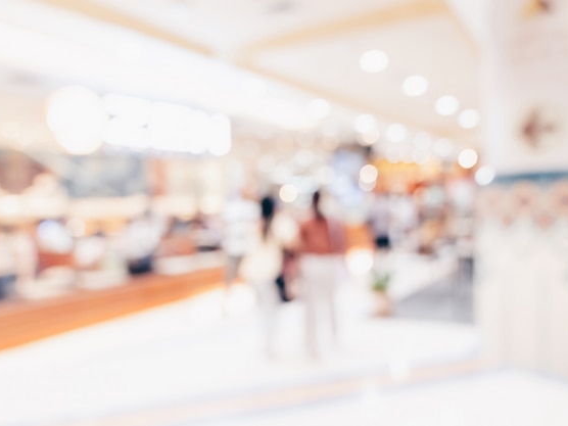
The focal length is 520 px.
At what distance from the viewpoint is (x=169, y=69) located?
22.1 ft

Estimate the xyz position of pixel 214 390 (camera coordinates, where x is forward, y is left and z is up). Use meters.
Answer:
(3.82, 0.52, -1.31)

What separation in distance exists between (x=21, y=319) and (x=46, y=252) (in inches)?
60.1

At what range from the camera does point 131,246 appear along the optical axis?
24.4 ft

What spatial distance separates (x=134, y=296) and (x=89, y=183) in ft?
13.8

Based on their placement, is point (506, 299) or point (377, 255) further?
point (377, 255)

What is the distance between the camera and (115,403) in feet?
12.2

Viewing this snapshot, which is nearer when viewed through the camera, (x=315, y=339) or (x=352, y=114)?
(x=315, y=339)

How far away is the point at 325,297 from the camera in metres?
5.02

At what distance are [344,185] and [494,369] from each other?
13.7m

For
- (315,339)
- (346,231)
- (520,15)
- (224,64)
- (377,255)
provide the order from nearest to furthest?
(520,15) → (315,339) → (224,64) → (377,255) → (346,231)

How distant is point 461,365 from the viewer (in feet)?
10.9

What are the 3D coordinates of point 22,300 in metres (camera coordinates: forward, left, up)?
(5.66, 2.84, -0.96)

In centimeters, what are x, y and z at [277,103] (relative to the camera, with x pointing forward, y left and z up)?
(1008, 13, 214)

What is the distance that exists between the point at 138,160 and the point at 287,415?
9232 mm

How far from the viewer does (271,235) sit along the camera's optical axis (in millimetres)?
4921

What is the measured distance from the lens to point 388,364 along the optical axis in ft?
13.8

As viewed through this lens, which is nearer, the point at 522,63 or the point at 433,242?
the point at 522,63

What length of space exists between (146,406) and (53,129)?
260 centimetres

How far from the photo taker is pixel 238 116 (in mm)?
10591

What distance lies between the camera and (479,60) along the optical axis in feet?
22.7

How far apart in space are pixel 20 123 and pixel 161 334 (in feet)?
16.5

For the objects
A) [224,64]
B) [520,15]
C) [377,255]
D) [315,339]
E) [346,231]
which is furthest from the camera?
[346,231]
